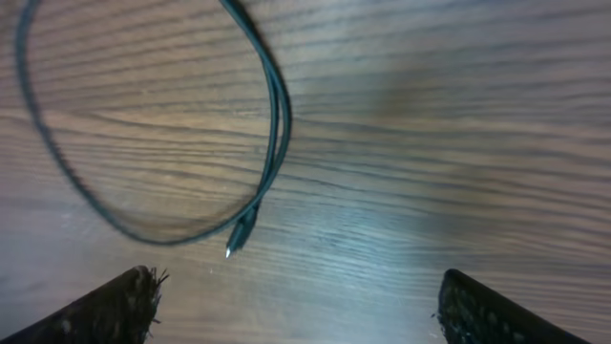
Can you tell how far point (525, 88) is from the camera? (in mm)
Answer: About 138 mm.
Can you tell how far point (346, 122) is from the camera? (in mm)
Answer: About 164 mm.
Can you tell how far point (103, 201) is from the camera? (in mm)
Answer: About 231 mm.
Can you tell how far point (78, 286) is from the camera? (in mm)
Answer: About 279 mm.
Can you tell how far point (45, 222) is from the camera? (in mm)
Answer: About 257 mm.
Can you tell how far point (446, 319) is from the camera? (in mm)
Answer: About 90 mm.
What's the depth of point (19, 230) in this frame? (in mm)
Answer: About 271 mm.
